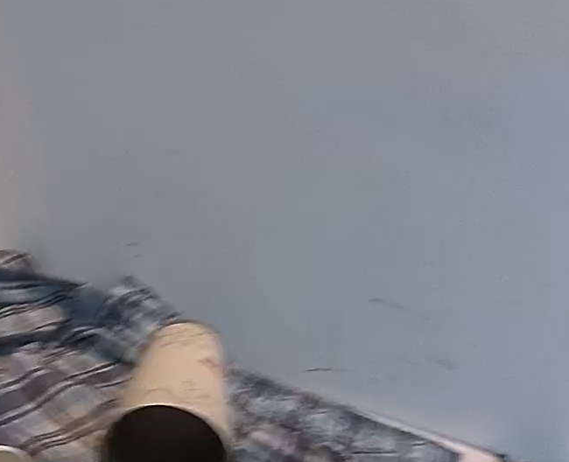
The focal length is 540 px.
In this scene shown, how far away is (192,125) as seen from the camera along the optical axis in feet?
1.592

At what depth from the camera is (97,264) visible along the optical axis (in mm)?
525

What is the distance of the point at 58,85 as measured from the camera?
49.8cm

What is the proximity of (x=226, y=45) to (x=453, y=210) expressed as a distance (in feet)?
0.805

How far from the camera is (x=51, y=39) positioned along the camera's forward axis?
489 millimetres

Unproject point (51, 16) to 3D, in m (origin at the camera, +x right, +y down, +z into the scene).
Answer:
(-0.224, -0.230, 0.485)

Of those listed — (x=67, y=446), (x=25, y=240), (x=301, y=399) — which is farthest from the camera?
(x=25, y=240)

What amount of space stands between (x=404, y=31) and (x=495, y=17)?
0.084 m

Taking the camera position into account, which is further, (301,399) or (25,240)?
(25,240)

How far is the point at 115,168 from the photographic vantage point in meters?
0.505

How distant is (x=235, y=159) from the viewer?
48.5 cm

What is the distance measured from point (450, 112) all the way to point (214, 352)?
0.284m

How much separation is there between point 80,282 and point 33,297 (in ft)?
0.226

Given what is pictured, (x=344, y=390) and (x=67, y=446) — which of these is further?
(x=344, y=390)

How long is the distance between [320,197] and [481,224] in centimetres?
14.5

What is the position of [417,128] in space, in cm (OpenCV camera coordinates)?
(11.6, -9.1, 45.4)

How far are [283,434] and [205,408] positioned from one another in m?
0.148

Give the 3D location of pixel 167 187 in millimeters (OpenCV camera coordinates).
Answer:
(-109, -42, 500)

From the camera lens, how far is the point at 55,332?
1.478 ft

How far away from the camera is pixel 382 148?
462mm

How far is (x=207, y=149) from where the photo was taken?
48.7 centimetres

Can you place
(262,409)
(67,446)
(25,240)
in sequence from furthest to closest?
(25,240) → (262,409) → (67,446)
